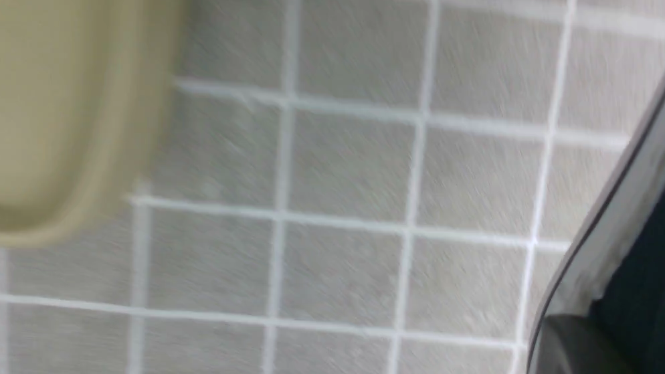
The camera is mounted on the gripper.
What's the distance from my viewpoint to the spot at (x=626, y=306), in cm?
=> 9.5 cm
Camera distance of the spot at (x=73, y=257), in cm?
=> 21.4 cm
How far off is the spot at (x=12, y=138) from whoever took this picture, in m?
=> 0.187 m
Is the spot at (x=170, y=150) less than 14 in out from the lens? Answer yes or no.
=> yes
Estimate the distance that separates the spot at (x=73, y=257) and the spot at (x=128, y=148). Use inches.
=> 1.8 in
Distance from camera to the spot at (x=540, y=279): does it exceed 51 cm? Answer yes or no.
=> no
